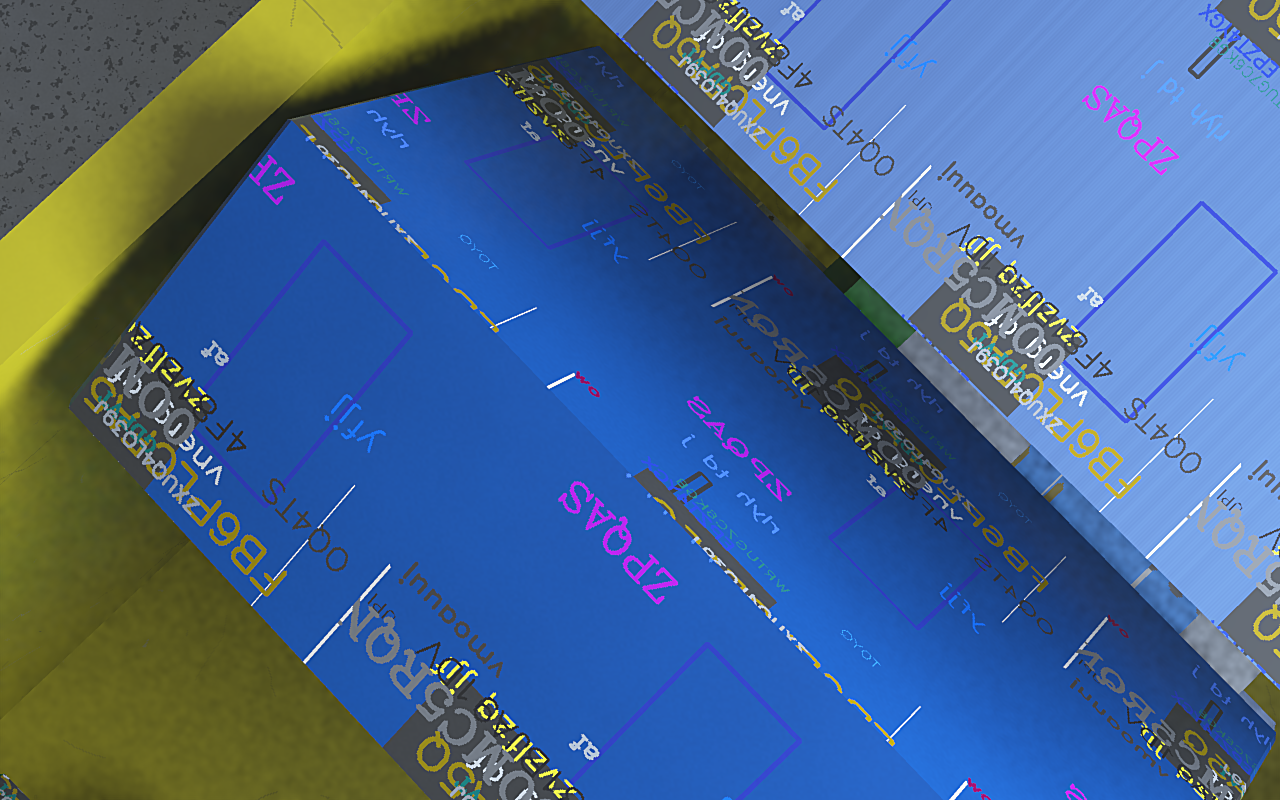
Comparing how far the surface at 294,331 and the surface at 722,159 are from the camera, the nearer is the surface at 294,331.
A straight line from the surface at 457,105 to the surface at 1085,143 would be 0.10 m long.
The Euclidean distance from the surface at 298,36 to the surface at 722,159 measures 0.23 m.
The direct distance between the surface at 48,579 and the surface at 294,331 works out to 0.17 m.
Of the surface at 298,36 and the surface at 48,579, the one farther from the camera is the surface at 48,579.
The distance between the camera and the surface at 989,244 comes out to 0.35 m.
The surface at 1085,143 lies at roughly 0.35 m from the camera.
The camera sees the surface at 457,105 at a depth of 0.41 m.
